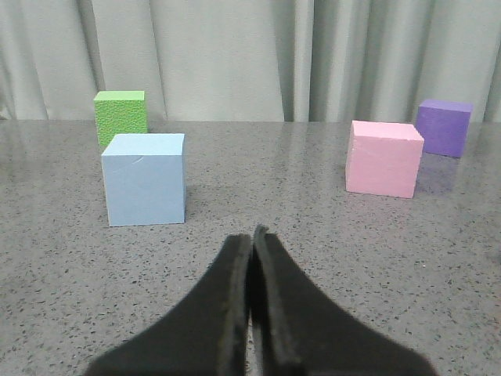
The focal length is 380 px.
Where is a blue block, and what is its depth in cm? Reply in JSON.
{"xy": [143, 164], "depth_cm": 29.6}
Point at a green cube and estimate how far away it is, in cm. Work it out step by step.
Position in the image: (120, 110)
Edges: (95, 119), (145, 114)
Size in pixels = √((145 − 95)² + (119 − 114)²) = 50 px
Real size ≈ 6.0 cm
Depth = focal length × real size ÷ size in pixels = 380 × 6.0 ÷ 50 = 45.6 cm
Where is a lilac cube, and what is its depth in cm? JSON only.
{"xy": [442, 121], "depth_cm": 48.6}
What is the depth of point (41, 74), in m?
0.587
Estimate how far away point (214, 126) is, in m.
0.604
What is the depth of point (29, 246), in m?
0.283
